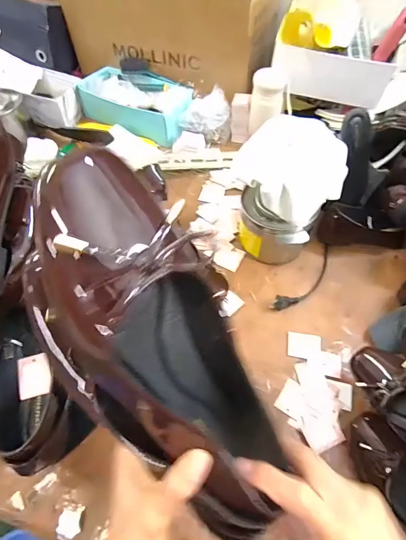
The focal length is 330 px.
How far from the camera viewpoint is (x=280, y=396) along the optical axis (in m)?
0.50

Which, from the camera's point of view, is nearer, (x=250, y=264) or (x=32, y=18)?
(x=250, y=264)

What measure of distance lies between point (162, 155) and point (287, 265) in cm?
40.0

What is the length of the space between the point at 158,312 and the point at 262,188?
31.7cm

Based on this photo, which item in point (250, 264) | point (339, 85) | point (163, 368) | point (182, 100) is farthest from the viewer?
point (182, 100)

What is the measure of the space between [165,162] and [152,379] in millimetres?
647

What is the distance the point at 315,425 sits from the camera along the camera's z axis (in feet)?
1.53

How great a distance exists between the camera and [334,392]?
1.614 feet

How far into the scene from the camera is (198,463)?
20.5cm

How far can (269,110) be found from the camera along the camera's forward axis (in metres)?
0.74

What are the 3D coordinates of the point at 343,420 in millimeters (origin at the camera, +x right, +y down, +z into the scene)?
(202, 217, 472)

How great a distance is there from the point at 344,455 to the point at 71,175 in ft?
1.61

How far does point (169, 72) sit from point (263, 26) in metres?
0.27

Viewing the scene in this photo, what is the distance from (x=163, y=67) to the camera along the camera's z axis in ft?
2.78

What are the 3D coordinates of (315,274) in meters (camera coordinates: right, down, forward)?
(0.211, 0.008, 0.618)

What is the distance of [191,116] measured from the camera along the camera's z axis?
32.27 inches

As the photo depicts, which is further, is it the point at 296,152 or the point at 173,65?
the point at 173,65

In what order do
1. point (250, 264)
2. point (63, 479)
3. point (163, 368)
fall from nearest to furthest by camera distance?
1. point (163, 368)
2. point (63, 479)
3. point (250, 264)

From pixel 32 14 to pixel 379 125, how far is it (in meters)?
0.95

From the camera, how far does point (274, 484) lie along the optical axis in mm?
201

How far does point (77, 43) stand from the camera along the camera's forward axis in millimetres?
902

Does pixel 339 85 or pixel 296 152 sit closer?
pixel 296 152

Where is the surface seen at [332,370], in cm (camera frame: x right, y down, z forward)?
(20.2, 15.6, 51.1)
